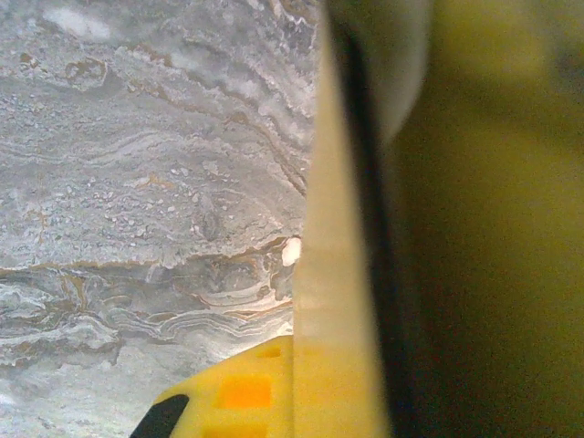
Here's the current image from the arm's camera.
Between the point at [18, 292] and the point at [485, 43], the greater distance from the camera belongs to the point at [485, 43].
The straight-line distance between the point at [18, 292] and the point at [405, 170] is 24.6 cm.
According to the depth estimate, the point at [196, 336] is 23.1 cm from the camera.
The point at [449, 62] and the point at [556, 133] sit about 8.4 cm from each other.
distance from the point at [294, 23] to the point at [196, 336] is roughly 20.4 cm
